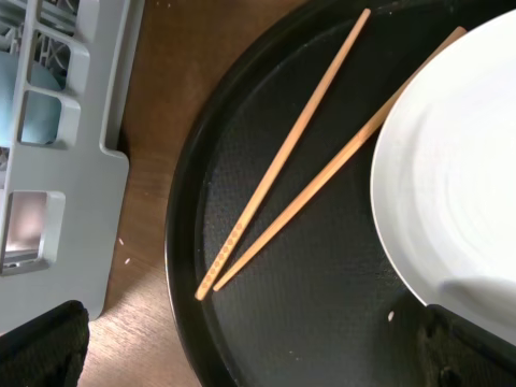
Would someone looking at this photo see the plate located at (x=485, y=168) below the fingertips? no
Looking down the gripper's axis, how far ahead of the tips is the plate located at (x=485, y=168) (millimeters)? 119 millimeters
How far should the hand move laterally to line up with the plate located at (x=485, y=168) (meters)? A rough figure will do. right 0.14 meters
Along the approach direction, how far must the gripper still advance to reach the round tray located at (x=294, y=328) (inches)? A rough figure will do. 5 inches
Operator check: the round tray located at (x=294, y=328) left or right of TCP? right
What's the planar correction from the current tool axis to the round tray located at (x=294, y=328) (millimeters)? right 30 millimeters, down 123 millimeters
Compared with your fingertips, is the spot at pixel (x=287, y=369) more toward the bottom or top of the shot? bottom
